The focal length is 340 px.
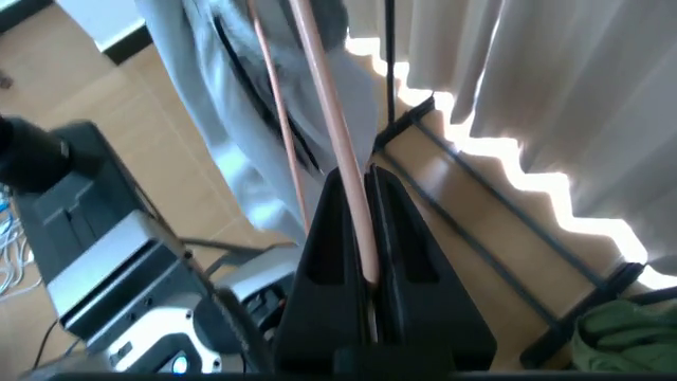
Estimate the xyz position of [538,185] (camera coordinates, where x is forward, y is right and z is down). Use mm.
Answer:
(978, 588, -14)

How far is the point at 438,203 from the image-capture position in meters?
1.037

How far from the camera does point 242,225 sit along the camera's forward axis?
1.173 m

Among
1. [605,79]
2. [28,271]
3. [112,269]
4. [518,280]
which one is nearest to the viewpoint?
[112,269]

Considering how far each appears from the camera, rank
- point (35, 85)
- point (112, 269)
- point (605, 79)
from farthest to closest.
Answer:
point (35, 85), point (605, 79), point (112, 269)

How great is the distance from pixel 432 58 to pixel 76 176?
2.991ft

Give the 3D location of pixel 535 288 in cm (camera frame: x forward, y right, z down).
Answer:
(89.2, 52.9, 25.9)

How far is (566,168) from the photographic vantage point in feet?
2.893

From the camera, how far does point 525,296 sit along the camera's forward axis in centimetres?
88.4

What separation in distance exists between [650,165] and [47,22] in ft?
9.014

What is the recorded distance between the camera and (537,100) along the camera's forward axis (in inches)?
31.33

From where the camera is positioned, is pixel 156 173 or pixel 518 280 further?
pixel 156 173

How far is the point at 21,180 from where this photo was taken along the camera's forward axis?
1.375 feet

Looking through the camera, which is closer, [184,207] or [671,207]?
[671,207]

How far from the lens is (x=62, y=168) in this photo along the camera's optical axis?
0.448 meters

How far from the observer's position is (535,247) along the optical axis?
0.934m

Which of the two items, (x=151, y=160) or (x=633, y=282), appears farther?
(x=151, y=160)

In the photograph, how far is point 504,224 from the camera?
974 millimetres

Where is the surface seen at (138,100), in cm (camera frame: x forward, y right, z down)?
(151.5, -88.7, -40.6)

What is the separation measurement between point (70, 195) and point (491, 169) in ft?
3.340

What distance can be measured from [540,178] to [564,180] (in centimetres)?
6.5

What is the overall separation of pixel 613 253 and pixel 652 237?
0.328 ft

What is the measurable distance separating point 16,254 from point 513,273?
5.711ft
